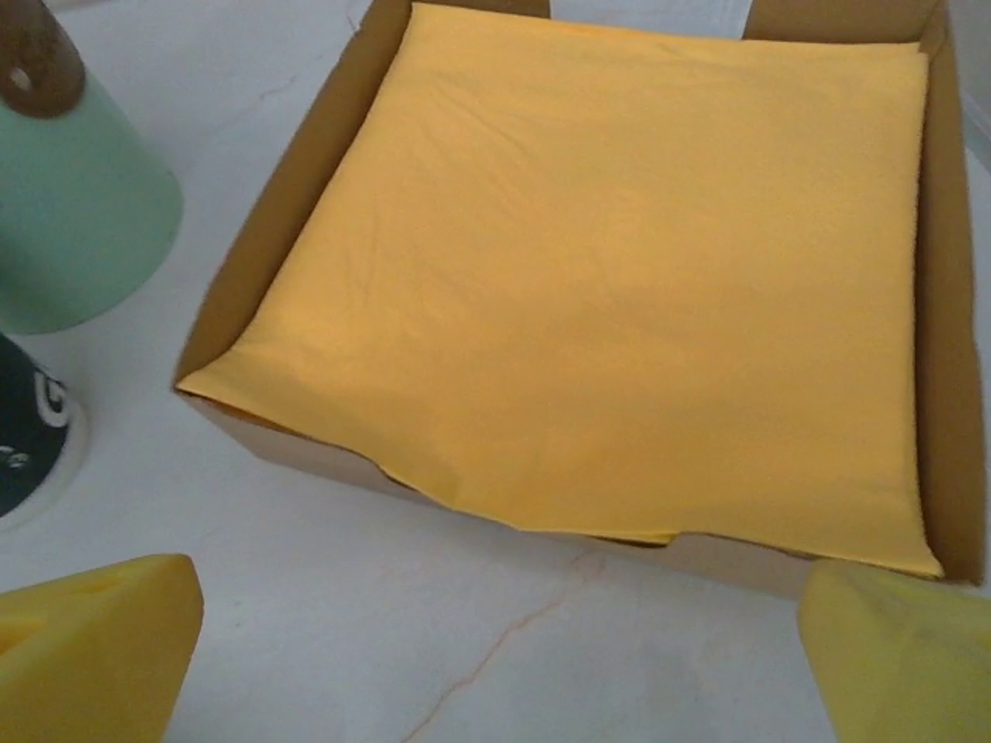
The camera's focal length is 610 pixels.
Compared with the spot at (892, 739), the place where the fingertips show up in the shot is higher.
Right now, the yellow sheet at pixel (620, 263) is 12.7 cm from the gripper tips.
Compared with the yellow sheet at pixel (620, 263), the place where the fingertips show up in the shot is lower.
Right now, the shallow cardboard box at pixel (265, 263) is 14.8 cm from the gripper tips.
